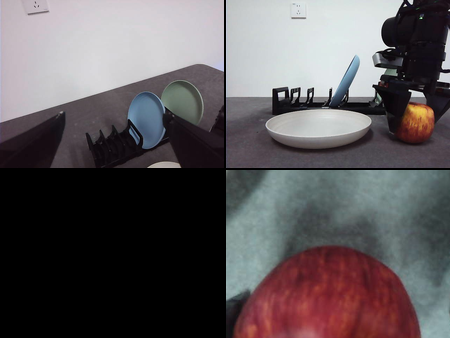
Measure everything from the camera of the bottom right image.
Q1. Are my fingertips within 11 cm of the apple @ (328, 320)? Reply YES or NO.
A1. YES

